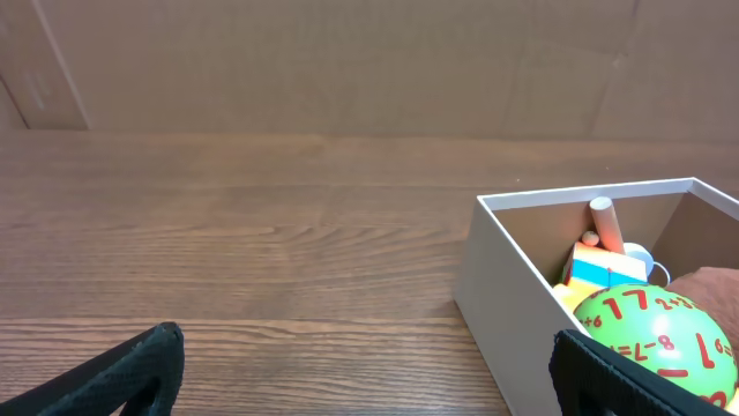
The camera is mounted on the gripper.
- which nearer the spot at (510,306) vs the spot at (119,91): spot at (510,306)
- which nearer the spot at (166,377) vs the spot at (366,372): spot at (166,377)
- which nearer the spot at (325,355) vs the spot at (207,265): spot at (325,355)
- the spot at (353,326) camera depth (cm): 29.1
